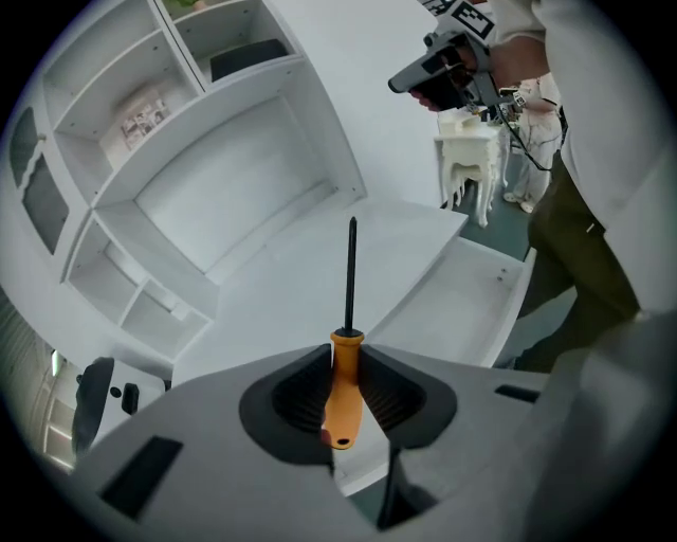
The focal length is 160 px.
Give the depth of the screwdriver @ <344, 390> relative to the camera. Measure in millimeters. Return JSON.
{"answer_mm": 101}
Between the screwdriver @ <344, 390> and the drawer @ <465, 301>, how far is it? Measure in millimeters. Return JSON.
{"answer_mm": 348}
What's farther from the viewpoint: the drawer @ <465, 301> or pixel <242, 235>? Return JSON.
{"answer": "pixel <242, 235>"}
Say the depth of pixel <384, 279>. Measure in millimeters. Return JSON.
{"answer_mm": 288}
Give the depth of pixel <235, 302> relative to the camera. Measure in millimeters. Return JSON.
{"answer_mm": 440}
Depth estimate for pixel <337, 363>, please. Measure in millimeters. Return JSON.
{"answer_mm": 103}
Camera-to-pixel <212, 231> range? Measure in millimeters. Return JSON.
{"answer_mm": 510}
How far off is pixel <290, 322> from whoever took this picture? Measure in millimeters. Return JSON.
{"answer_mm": 305}
